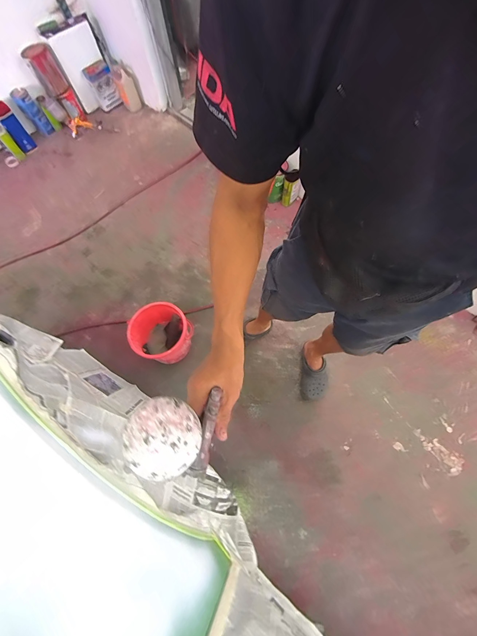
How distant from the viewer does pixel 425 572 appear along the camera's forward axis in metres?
0.925

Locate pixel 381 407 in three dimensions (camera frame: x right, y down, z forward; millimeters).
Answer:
(609, 382, 1148)

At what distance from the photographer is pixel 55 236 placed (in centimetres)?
162.4

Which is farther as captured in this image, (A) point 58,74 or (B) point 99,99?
(B) point 99,99

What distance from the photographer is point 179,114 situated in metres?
2.087

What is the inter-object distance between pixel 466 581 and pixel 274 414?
81.1cm

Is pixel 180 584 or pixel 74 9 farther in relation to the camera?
pixel 74 9

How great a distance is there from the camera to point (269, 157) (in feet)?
0.988

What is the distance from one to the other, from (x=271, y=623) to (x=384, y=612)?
701 millimetres

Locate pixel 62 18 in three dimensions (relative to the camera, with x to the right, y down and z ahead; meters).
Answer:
(-1.156, -1.965, 1.759)

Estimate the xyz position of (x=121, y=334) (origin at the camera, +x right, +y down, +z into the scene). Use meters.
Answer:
(-0.592, 0.085, 1.353)

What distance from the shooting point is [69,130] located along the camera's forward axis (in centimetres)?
201.8

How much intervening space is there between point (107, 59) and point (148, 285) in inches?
74.00

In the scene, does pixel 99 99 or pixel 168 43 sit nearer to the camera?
pixel 168 43

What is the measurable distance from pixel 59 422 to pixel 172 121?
231.3 cm

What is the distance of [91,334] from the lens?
134.5 cm

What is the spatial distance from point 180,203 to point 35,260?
0.911 meters

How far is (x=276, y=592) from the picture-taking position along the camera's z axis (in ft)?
2.119

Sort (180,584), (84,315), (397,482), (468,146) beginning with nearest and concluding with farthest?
(468,146) → (180,584) → (397,482) → (84,315)

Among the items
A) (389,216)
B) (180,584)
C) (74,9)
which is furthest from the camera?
(74,9)

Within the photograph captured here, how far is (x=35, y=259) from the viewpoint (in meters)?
1.556

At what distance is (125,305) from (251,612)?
4.135 feet

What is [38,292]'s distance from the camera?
146.9 centimetres
